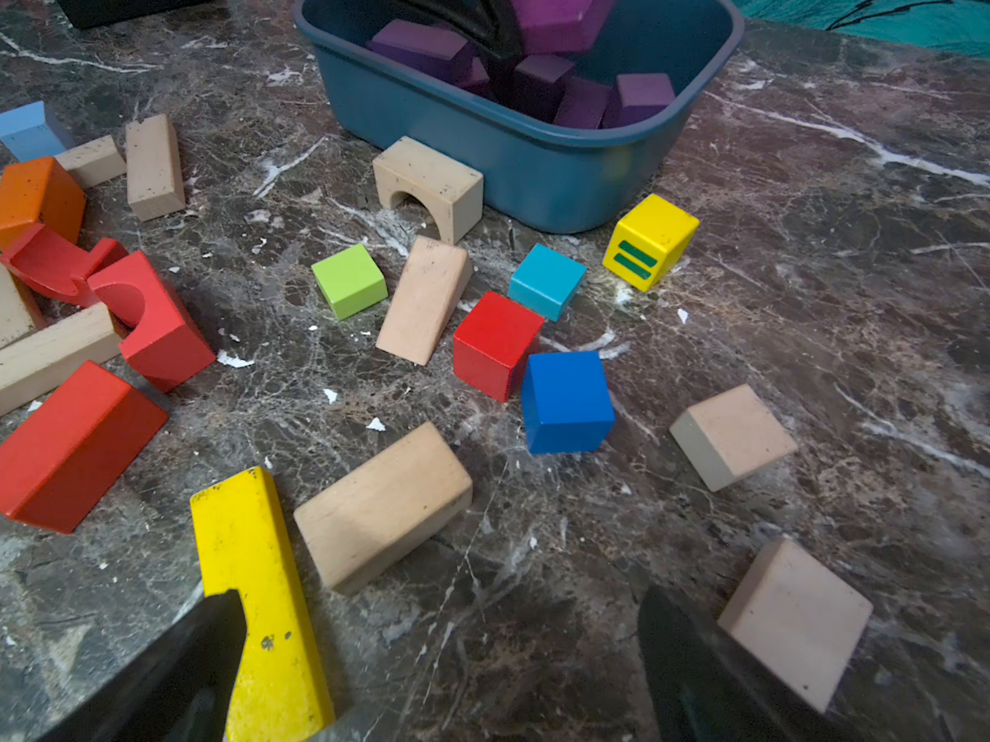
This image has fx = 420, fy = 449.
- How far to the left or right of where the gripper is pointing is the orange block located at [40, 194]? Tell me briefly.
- 23.2 cm to the left, approximately.
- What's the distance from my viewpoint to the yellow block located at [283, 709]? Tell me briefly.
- It's about 13.4 cm away.
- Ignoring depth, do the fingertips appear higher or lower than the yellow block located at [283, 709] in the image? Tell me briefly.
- The fingertips are higher in the image.
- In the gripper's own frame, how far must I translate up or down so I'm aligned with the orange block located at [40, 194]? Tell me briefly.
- Move the gripper 6.6 cm up.
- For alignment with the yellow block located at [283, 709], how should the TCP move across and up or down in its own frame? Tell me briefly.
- You'd move 4.9 cm to the left and 6.1 cm down.
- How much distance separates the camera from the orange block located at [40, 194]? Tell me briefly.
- Close to 24.6 cm.
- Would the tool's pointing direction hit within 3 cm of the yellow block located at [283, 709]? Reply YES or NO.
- NO
